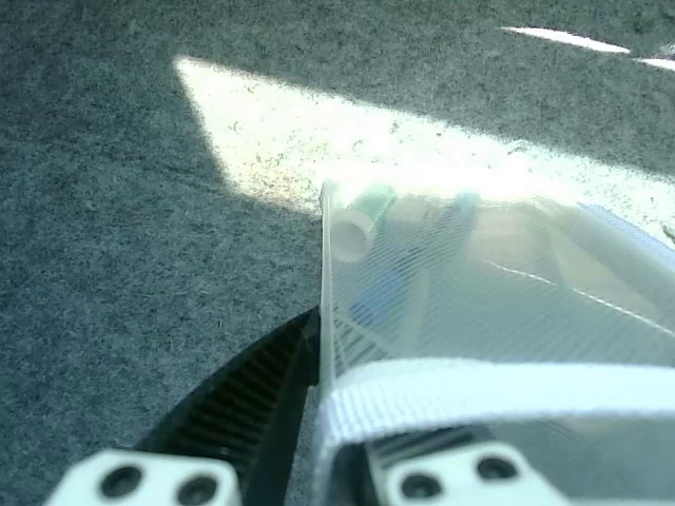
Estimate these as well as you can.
how much deeper in the frame is point (38, 35) than point (111, 487)
Measure in cm. Leave out the unit. Answer: 21.8
What distance separates point (560, 256) from point (285, 51), in cm? Leave out the unit. Answer: 19.8
For this image, determine the depth of point (7, 71). Measure in cm. Leave out the unit. Answer: 28.6
